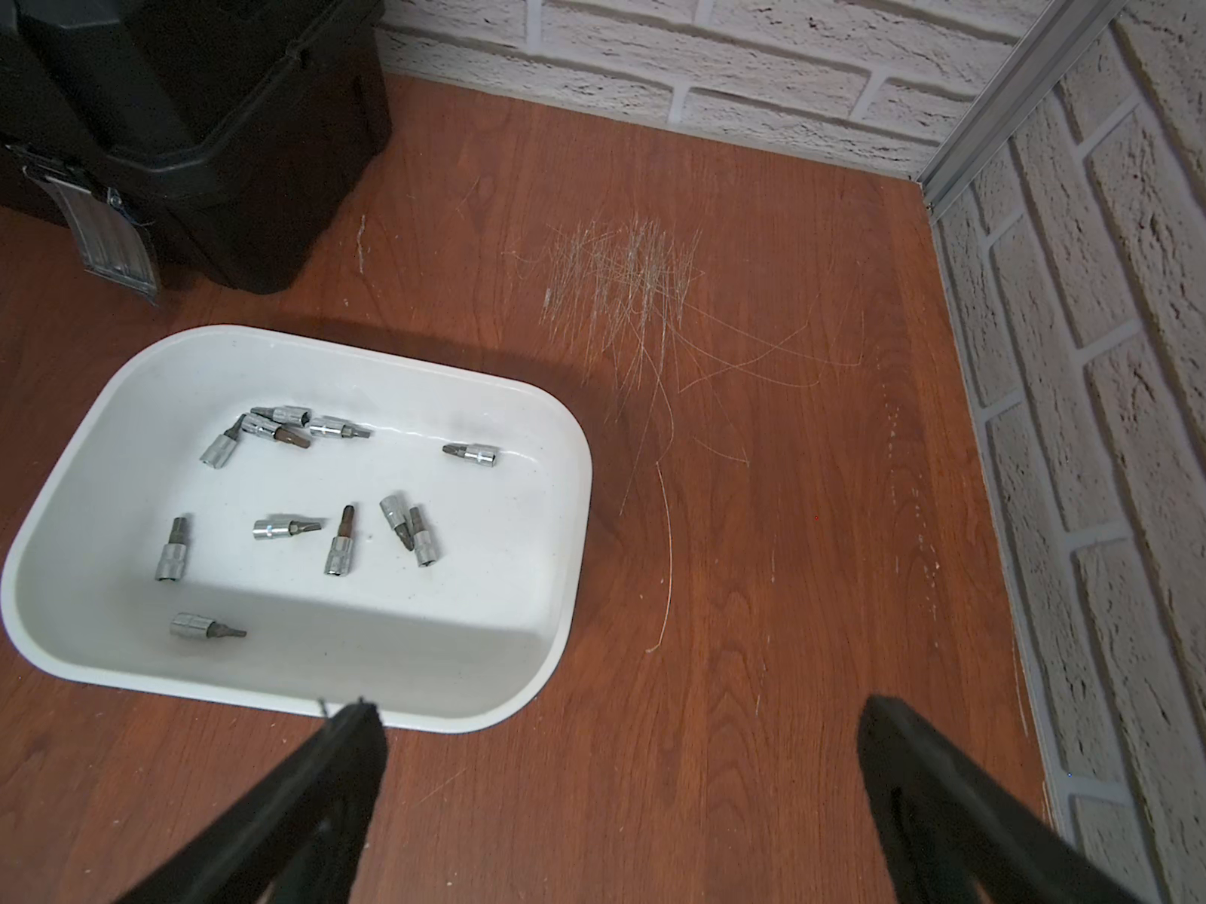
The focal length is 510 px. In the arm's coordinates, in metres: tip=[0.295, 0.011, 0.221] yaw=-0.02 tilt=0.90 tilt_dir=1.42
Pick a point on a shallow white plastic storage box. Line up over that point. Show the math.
Shallow white plastic storage box: pixel (441, 642)
Spot straight below the gripper: (563, 702)
Error right in the image ~ -0.072 m
Error up in the image ~ 0.029 m
Image right, in the arm's axes = (cos(yaw), sin(yaw)) = (cos(-0.02), sin(-0.02)) = (1.000, -0.020)
Image up, in the arm's axes = (-sin(yaw), cos(yaw)) = (0.020, 1.000)
Move = error right * image right + error up * image up = -0.072 * (1.000, -0.020) + 0.029 * (0.020, 1.000) = (-0.071, 0.030) m
New position = tip + move = (0.295, 0.011) + (-0.071, 0.030) = (0.224, 0.041) m
Length of the move = sqrt((-0.071)**2 + 0.030**2) = 0.077 m
Lined up before moving (within 0.02 m)? 0.077 >= 0.02, so no
